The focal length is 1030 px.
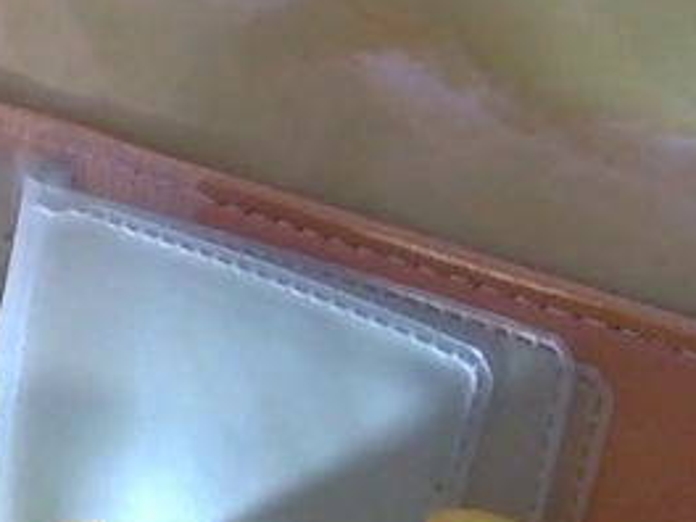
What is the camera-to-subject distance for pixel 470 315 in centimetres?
9.8

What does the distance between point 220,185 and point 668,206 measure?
1.77 inches

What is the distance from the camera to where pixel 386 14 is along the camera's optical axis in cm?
9.7

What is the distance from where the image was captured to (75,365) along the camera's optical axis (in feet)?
0.39

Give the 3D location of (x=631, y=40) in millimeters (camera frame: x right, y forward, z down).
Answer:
(24, 87, -18)

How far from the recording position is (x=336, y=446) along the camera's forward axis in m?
0.11

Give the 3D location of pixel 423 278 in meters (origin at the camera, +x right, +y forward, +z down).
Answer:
(0.007, 0.099, 0.001)

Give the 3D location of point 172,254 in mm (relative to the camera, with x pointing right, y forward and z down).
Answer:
(-19, 110, -1)

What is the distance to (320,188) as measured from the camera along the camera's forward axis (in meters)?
0.10

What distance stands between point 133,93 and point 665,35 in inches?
2.25

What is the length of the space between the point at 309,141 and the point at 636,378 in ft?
0.12

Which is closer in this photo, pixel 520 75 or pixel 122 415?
pixel 520 75

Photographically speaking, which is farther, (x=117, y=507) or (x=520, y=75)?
(x=117, y=507)

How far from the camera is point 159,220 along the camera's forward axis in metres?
0.11

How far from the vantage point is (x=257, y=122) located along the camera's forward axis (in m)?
0.11

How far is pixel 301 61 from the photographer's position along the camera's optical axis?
0.10 metres

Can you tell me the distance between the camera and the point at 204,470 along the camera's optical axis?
114mm

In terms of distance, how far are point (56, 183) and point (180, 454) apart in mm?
34

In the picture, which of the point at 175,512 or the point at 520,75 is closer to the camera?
the point at 520,75
